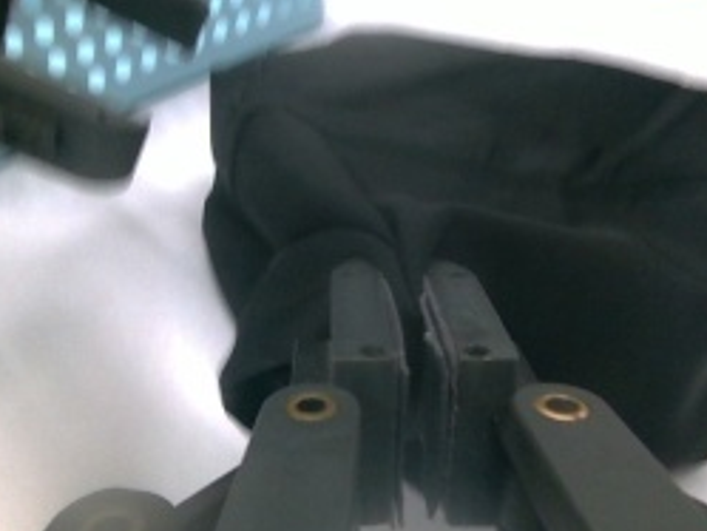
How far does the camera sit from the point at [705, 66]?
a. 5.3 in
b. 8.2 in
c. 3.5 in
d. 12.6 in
d
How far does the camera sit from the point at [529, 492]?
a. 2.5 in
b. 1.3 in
a
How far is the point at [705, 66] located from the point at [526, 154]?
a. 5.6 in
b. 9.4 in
a
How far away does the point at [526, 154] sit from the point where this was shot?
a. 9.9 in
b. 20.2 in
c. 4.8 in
a
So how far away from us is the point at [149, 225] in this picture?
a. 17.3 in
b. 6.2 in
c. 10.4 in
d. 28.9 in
c
